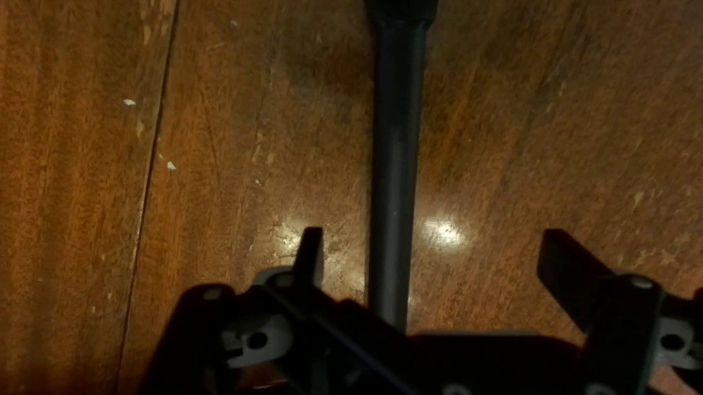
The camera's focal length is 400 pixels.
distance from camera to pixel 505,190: 0.244 meters.
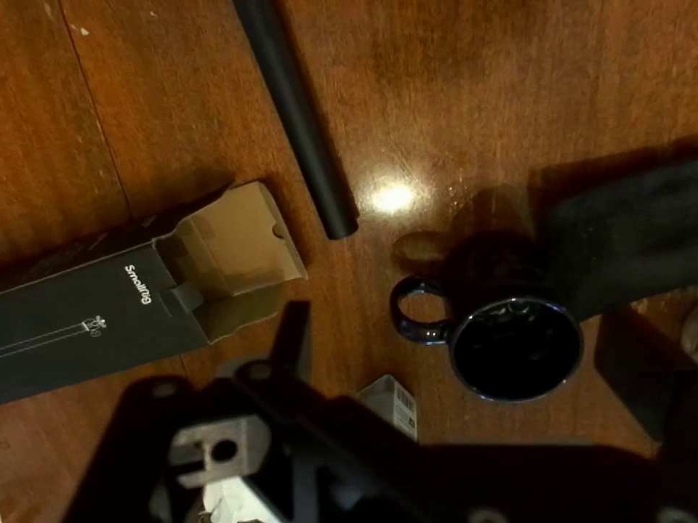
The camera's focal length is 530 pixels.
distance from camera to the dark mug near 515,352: 0.369 meters.
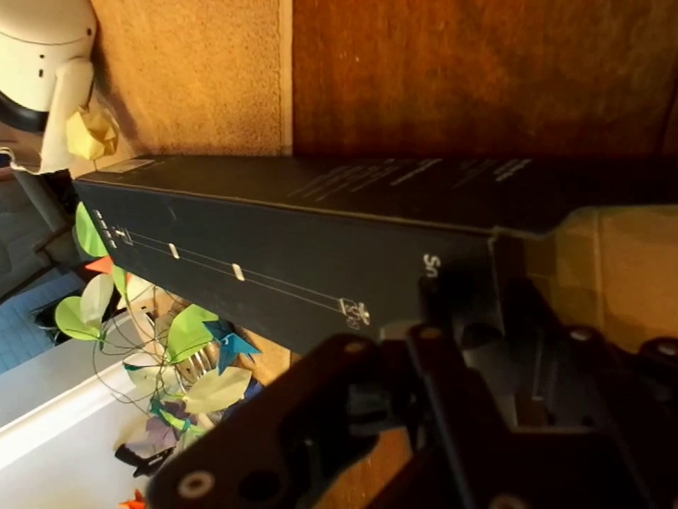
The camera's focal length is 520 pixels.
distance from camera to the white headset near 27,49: 0.419 meters.
